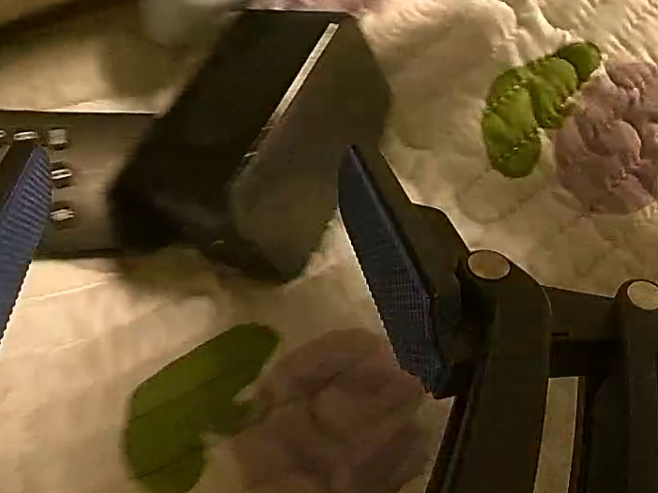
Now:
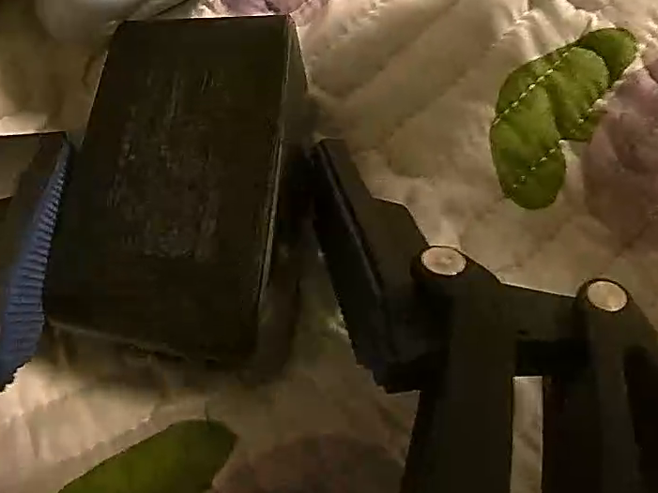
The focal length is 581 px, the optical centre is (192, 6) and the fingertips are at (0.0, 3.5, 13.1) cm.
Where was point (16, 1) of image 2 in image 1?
[121, 8]
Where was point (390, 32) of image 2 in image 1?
[408, 44]
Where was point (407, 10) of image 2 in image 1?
[422, 28]
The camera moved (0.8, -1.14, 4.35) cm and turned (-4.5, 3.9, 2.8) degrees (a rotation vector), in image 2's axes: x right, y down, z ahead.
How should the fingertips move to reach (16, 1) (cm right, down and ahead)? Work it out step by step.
In image 1: (121, 8)
Lens distortion: too large to triangulate
Depth ~ 14.7 cm
Right of the camera = (x - centre x) * depth / focal length = (16 - 192) * 14.7 / 581 = -4.5 cm
Down from the camera = (y - centre y) * depth / focal length = (1 - 6) * 14.7 / 581 = -0.1 cm
From the fingertips = (right, down, depth) - fingertips = (-4.5, -0.1, 14.7) - (0.0, 3.5, 13.1) = (-4.5, -3.6, 1.6) cm
Would closing now pinch that exact spot? no
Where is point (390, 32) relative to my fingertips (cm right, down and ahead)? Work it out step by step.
In image 1: (408, 44)
Lens distortion: small
Without the rotation = (408, 44) rotated by (4.5, -3.9, -2.8) degrees = (364, -11)
Disparity in y = -11 - 32 = -43 px
Pixels from centre = -11 - 6 = -17 px
Depth = (focal length * move down - pixels from centre * move ahead) / disparity = (581 * (-1.14) - (-17) * 4.35) / (-43) = (-662.34 - (-73.95)) / (-43) = -588.39 / (-43) = 13.7 cm
Right of the camera ~ 4.9 cm
Down from the camera ~ 0.6 cm
From the fingertips = (right, down, depth) - fingertips = (4.9, 0.6, 13.7) - (0.0, 3.5, 13.1) = (4.9, -2.9, 0.6) cm
Would closing now pinch that exact spot? no
